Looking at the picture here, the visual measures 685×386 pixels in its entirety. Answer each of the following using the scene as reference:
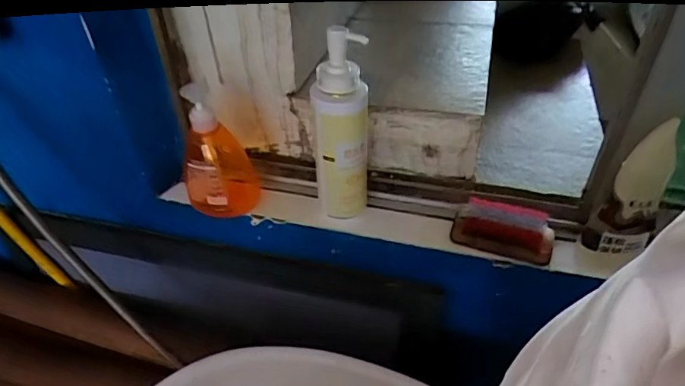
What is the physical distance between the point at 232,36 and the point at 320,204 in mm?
242

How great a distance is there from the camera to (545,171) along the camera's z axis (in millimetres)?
882

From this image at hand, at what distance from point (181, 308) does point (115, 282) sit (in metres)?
0.116

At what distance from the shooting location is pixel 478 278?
587 mm

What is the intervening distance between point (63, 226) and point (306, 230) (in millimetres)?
407

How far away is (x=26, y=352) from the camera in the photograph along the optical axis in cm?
78.3

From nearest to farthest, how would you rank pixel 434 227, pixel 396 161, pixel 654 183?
pixel 654 183, pixel 434 227, pixel 396 161

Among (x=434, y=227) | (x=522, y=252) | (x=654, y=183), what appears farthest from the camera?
(x=434, y=227)

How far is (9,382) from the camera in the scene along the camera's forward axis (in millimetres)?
755

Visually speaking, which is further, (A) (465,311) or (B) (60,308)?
(B) (60,308)

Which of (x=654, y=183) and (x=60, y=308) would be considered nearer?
(x=654, y=183)

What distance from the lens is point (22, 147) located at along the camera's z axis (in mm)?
676

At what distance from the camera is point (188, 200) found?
0.653 metres

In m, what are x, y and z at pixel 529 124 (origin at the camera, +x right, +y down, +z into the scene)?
(0.389, -0.141, 1.000)

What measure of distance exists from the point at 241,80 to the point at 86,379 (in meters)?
0.507

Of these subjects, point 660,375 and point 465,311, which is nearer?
point 660,375

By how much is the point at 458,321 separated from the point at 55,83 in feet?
1.925

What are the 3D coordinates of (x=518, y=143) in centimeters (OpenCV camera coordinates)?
(34.6, -9.6, 94.7)

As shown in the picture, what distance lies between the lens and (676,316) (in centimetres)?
19.1

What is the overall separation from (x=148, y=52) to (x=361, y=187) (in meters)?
0.309

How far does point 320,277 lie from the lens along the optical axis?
0.664m

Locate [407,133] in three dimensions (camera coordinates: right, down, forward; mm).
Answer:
(87, -80, 644)

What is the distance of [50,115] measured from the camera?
62.7 centimetres
